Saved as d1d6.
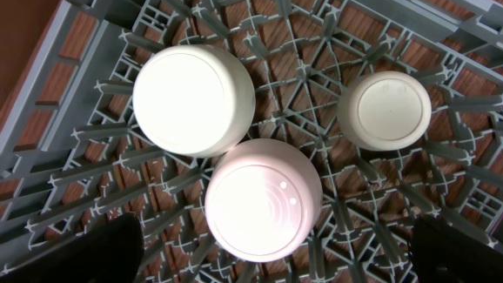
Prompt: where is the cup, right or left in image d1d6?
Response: right

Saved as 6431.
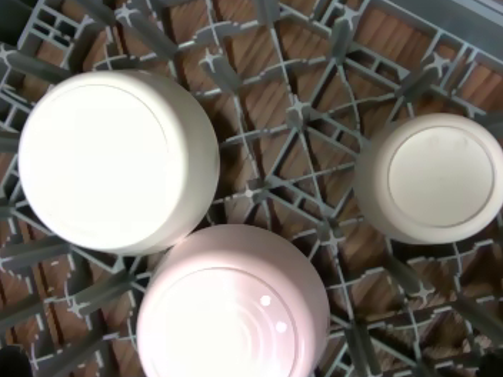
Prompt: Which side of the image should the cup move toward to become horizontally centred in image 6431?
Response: right

